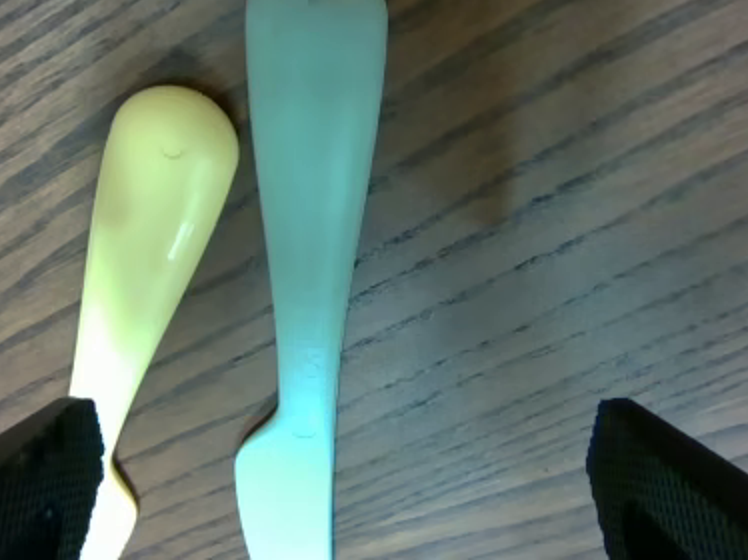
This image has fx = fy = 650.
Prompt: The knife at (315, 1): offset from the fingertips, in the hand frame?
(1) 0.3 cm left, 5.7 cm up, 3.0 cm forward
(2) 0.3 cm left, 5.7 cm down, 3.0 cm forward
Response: 1

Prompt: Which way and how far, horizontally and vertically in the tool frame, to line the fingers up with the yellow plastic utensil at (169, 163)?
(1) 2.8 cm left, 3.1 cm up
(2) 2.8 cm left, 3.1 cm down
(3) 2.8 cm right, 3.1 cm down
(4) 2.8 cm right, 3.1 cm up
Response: 1

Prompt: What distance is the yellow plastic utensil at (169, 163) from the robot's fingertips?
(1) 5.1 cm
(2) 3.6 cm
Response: 1

